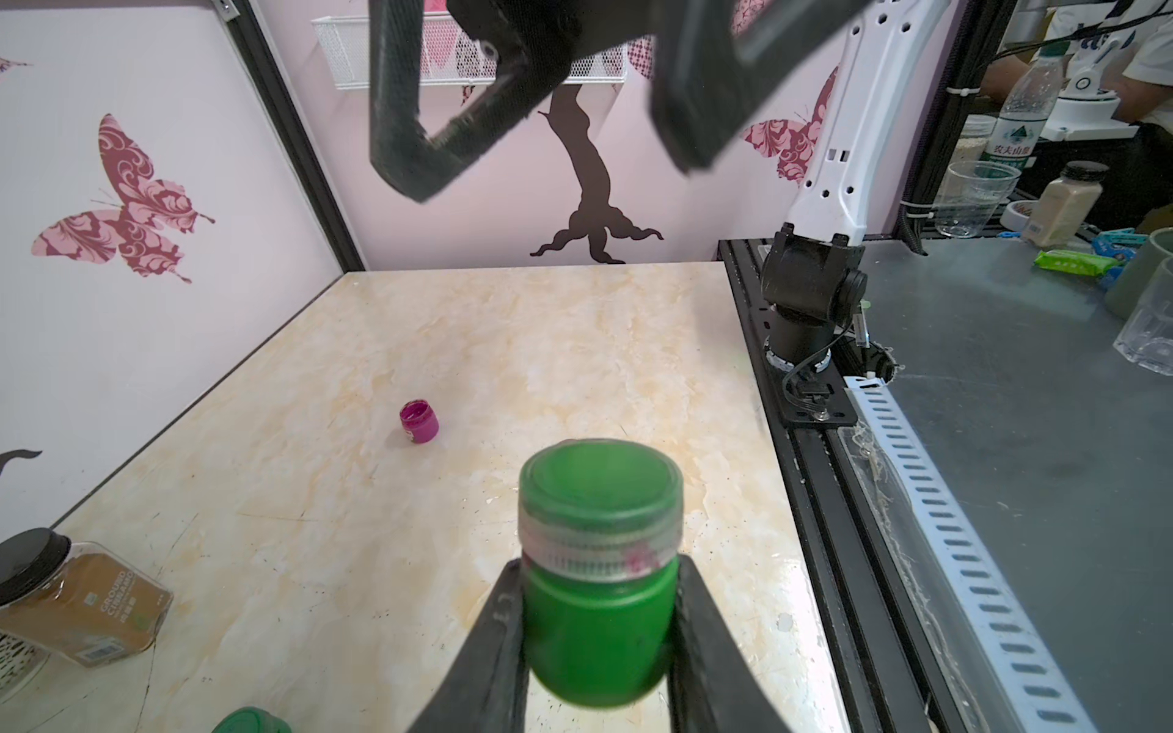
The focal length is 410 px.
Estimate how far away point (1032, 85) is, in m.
0.703
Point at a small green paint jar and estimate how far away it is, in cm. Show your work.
Position in the image: (600, 495)
Edge pixels: (523, 573), (677, 573)
Apparent span = 677 − 523 = 154 px
Physical span ≈ 2.8 cm
Depth = focal length × physical span ÷ apparent span = 410 × 2.8 ÷ 154 = 7.5 cm
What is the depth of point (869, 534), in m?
0.328
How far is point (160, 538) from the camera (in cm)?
38.3
